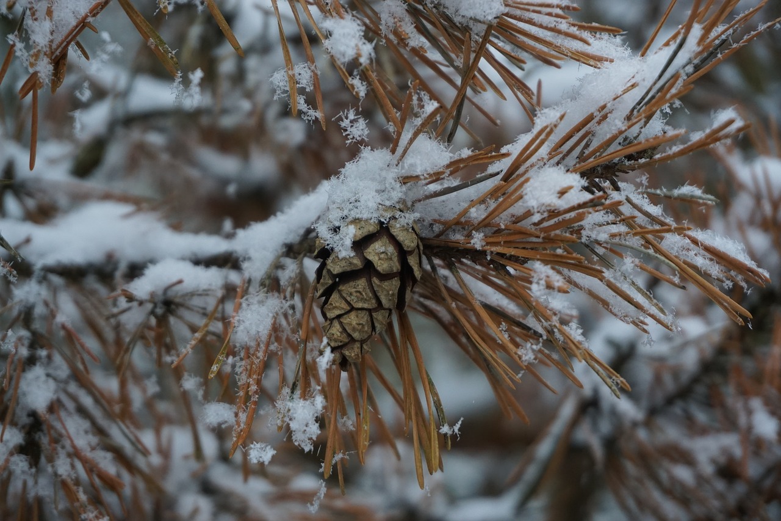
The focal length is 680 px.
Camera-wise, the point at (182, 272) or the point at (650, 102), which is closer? The point at (650, 102)
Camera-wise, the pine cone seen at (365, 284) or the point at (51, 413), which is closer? The pine cone seen at (365, 284)
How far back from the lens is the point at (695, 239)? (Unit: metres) 0.185 metres
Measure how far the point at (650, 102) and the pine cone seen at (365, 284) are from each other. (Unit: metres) 0.089 metres
